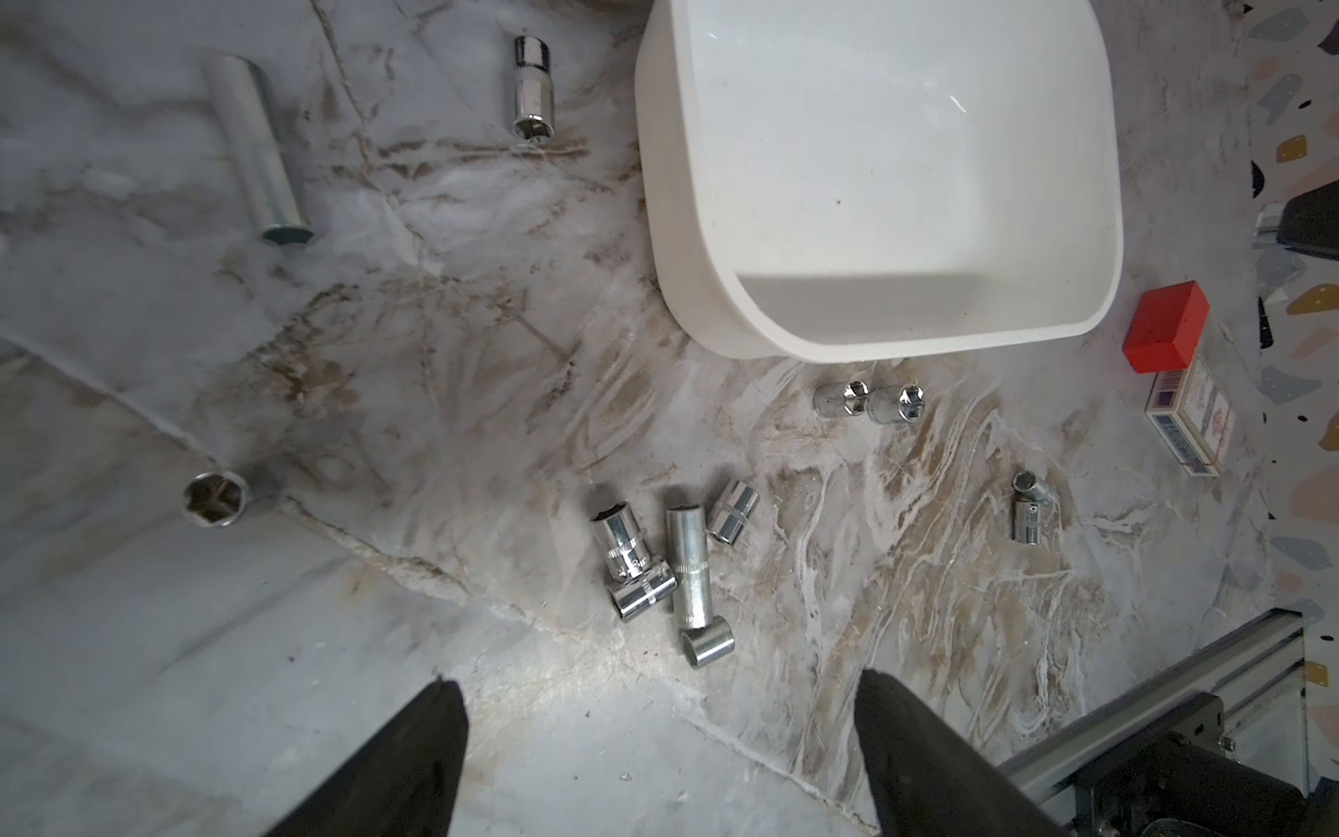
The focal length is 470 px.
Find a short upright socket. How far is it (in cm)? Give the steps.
Pixel: (213, 497)
Endpoints: (216, 471), (216, 526)
Size in the image = 526 - 471 = 55 px
Actual size ~ 1.4 cm
Distance = focal length * actual size / size in the image = 470 * 1.4 / 55 = 12.0 cm
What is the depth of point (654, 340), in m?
0.207
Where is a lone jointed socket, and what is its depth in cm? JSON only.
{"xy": [1028, 508], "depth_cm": 29.5}
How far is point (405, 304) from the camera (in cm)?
16.9
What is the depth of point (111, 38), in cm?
14.0
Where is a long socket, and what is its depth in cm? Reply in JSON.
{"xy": [256, 151], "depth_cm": 14.6}
